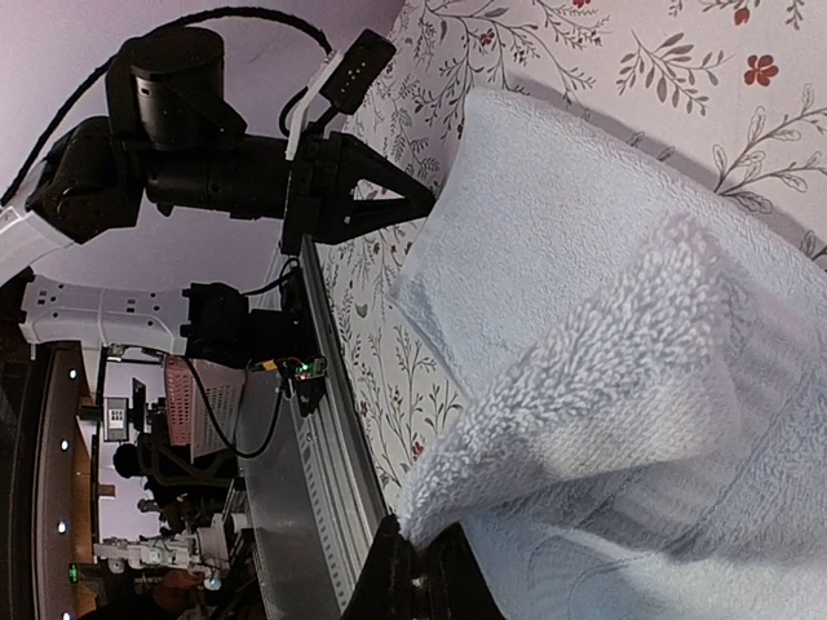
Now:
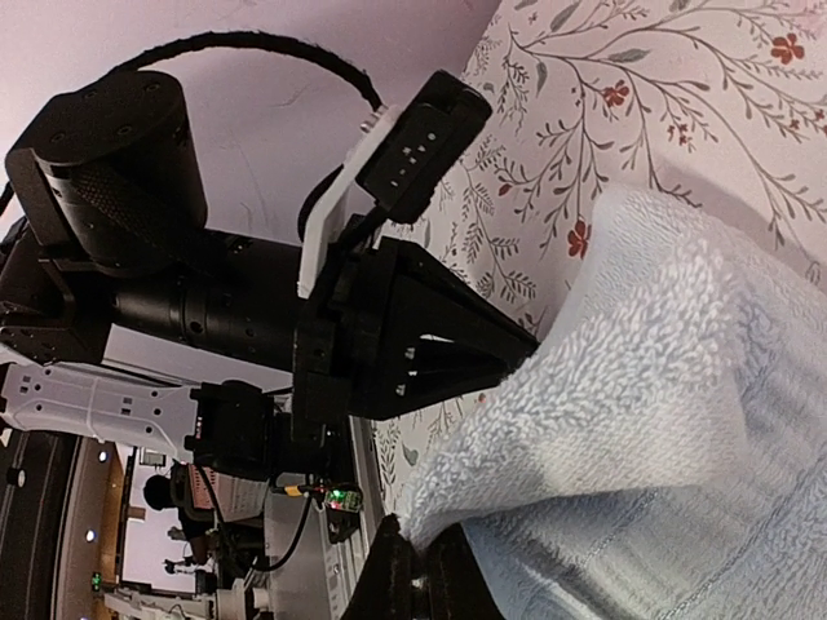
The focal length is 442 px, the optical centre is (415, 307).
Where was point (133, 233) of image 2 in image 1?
[194, 120]
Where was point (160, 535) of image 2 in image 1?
[131, 508]
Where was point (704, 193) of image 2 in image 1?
[531, 87]
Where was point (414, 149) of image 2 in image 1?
[354, 71]
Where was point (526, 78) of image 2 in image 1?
[434, 32]
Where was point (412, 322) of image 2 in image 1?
[358, 172]
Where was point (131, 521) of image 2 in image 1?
[102, 499]
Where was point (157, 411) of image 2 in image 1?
[156, 307]
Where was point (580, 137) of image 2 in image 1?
[465, 67]
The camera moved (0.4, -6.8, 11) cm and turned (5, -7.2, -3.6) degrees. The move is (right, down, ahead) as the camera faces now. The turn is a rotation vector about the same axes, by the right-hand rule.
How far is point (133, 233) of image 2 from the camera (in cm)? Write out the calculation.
Match in image 1: (194, 120)
Lens distortion: too large to triangulate
Depth ≈ 12.7 cm
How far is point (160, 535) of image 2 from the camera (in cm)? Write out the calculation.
Match in image 1: (131, 508)
Lens distortion: too large to triangulate
Depth ≈ 248.8 cm
